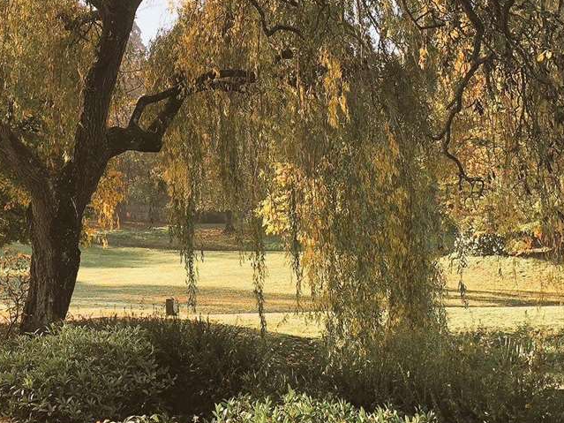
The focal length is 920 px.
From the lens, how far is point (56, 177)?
10903 millimetres

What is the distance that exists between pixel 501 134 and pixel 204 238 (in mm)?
30767

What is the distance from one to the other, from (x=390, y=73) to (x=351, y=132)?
89cm

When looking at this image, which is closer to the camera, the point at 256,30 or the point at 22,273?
the point at 256,30

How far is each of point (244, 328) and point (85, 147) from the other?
3327 mm

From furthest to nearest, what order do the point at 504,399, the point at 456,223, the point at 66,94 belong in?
the point at 456,223 → the point at 66,94 → the point at 504,399

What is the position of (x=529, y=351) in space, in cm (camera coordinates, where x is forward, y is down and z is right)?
(890, 125, 222)

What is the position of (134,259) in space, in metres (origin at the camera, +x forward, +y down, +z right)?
(37.35, 1.95, -6.02)

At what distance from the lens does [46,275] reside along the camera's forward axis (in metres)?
10.8

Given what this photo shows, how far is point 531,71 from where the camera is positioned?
213 inches

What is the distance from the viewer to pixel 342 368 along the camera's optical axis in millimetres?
7528

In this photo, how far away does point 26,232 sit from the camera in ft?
49.0

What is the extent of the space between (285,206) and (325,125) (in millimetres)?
1085

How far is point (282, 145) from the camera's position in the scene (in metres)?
9.07

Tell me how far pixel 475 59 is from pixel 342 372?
2888 mm

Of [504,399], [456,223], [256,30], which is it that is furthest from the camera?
[456,223]

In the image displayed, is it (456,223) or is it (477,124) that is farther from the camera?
(456,223)

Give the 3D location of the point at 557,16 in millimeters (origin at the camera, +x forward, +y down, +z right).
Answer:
(6084, -1260, 1751)

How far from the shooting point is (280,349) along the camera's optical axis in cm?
949

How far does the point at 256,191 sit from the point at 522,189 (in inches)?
98.5

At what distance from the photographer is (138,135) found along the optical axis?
10.5 m

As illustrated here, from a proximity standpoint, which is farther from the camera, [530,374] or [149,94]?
[149,94]

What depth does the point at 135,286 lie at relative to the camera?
1066 inches
